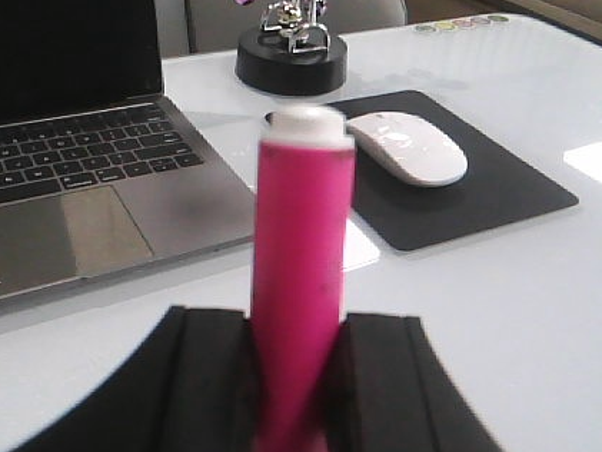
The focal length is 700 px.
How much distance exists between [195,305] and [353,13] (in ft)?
1.838

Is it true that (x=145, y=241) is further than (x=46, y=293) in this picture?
Yes

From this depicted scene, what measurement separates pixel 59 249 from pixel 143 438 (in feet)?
1.154

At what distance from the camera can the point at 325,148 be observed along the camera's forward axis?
0.320 feet

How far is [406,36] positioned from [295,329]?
2.373ft

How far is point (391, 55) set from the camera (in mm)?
730

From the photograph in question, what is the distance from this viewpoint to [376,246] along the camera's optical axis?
0.452 meters

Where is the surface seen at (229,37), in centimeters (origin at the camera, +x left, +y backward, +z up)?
(8.7, -84.8, 22.9)

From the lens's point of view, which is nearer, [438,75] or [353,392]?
[353,392]

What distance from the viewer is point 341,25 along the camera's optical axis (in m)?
0.855

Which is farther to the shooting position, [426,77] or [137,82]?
[426,77]

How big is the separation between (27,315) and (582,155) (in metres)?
0.439

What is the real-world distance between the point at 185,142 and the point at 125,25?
0.110 metres

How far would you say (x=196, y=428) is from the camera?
0.279 ft

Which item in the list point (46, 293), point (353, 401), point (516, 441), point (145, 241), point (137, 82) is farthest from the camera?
point (137, 82)

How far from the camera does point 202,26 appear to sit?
84.3 centimetres

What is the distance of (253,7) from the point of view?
85.0 centimetres

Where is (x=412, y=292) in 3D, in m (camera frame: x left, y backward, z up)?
(-0.066, -0.418, -0.039)

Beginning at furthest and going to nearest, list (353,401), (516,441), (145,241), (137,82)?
(137,82)
(145,241)
(516,441)
(353,401)

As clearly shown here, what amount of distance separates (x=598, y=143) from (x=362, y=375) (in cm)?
56.4

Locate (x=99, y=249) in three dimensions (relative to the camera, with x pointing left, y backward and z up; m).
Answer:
(0.118, -0.412, -0.014)

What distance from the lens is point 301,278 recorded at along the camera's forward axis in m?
0.103

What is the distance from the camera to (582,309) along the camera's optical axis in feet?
1.373
